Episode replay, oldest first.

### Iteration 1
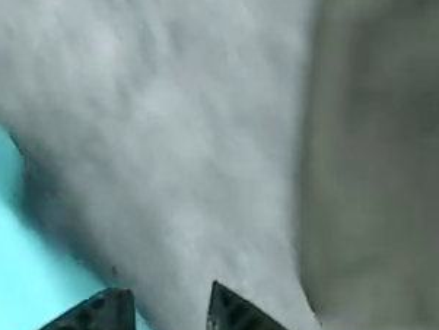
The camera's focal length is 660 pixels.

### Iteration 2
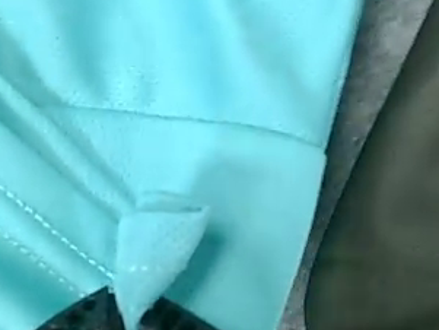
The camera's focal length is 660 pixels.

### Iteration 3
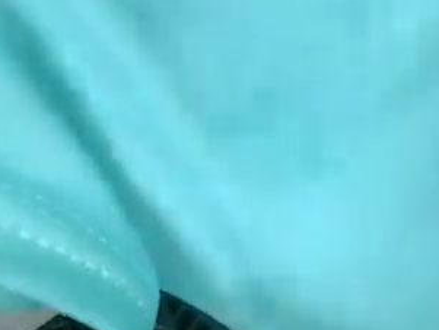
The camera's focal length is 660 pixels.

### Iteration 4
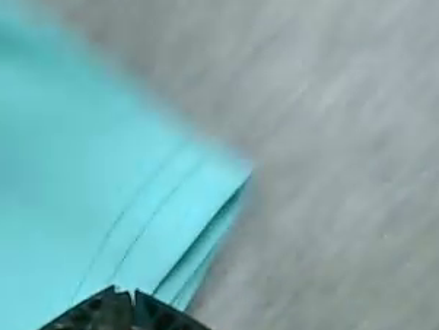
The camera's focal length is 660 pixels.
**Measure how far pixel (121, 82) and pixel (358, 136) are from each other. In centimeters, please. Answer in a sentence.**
I'd say 8.5 cm.

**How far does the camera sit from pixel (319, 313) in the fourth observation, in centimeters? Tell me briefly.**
Maybe 23.4 cm.

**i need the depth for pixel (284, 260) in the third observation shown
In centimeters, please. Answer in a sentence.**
The depth is 15.5 cm.

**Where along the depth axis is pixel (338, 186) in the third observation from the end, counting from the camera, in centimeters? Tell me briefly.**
17.3 cm or so.

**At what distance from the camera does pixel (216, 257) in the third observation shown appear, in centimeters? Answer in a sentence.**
I'd estimate 15.1 cm.

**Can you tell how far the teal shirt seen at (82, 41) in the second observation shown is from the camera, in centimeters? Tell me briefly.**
Around 15.4 cm.

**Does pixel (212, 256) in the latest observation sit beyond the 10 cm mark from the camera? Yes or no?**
Yes.

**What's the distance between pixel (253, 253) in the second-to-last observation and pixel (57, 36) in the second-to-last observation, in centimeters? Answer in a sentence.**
I get 6.4 cm.

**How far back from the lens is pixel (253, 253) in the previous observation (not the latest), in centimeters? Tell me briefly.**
Maybe 15.3 cm.

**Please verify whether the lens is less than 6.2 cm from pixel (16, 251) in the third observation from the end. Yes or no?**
No.

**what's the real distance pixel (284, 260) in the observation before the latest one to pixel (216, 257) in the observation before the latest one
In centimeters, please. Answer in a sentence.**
It comes to 1.6 cm.

